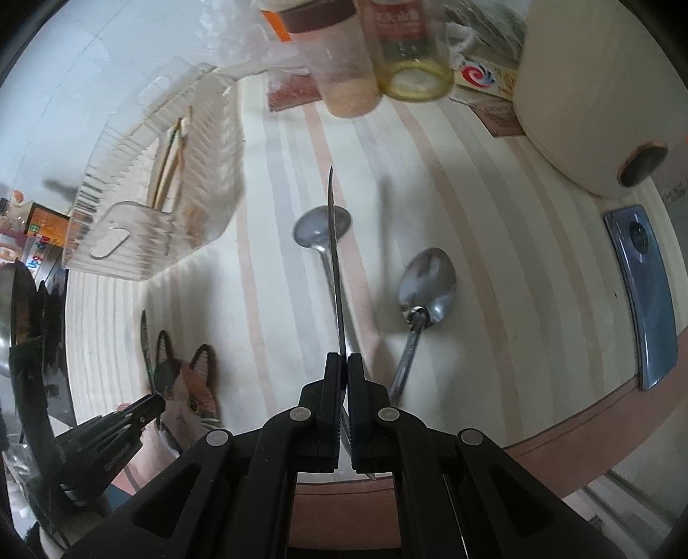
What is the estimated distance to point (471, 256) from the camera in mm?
168

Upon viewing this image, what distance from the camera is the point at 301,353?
0.18 meters

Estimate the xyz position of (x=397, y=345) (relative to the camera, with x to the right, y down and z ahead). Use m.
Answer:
(0.035, 0.043, 0.169)

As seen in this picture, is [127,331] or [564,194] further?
[127,331]

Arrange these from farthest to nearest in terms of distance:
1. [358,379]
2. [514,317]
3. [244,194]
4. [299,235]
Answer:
[244,194]
[299,235]
[514,317]
[358,379]

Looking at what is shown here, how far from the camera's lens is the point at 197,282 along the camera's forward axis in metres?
0.23

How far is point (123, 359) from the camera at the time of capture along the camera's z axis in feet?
0.80

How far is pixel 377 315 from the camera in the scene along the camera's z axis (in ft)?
0.58

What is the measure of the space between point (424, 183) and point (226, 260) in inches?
6.92

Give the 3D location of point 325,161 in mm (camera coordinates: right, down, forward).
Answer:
(-16, -101, 214)

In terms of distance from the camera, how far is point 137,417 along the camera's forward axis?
0.505 feet

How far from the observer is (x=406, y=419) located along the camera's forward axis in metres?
0.07

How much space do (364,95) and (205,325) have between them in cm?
24.7

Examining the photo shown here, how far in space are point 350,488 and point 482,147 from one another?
0.29 meters

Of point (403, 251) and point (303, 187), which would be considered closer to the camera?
point (403, 251)

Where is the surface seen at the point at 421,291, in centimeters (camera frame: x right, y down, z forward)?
(5.0, 0.7, 16.7)

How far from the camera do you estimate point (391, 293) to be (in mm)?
178

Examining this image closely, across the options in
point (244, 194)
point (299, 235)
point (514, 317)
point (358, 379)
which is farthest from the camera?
point (244, 194)

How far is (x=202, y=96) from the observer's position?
0.25 m

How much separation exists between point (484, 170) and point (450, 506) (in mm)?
212

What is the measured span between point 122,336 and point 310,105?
353 mm

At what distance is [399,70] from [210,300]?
275 mm

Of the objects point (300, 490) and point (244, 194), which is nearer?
point (300, 490)
